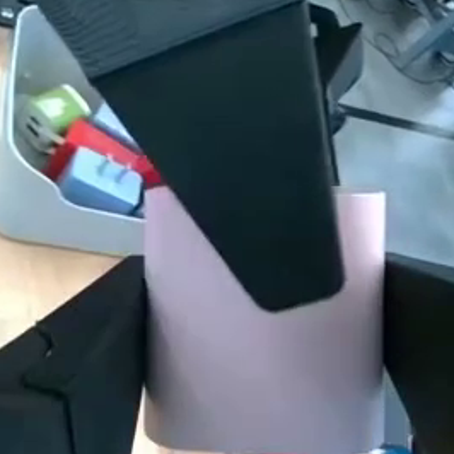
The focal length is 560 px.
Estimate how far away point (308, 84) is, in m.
0.068
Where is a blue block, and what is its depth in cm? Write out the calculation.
Location: (99, 183)
Edge pixels: (91, 206), (113, 162)
Size in the image = sqrt((113 - 91)**2 + (206 - 162)**2) = 49 px
True size ~ 3.2 cm
Distance = focal length * true size / size in the image = 560 * 3.2 / 49 = 36.6 cm
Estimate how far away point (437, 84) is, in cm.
345.5
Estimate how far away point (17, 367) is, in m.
0.063
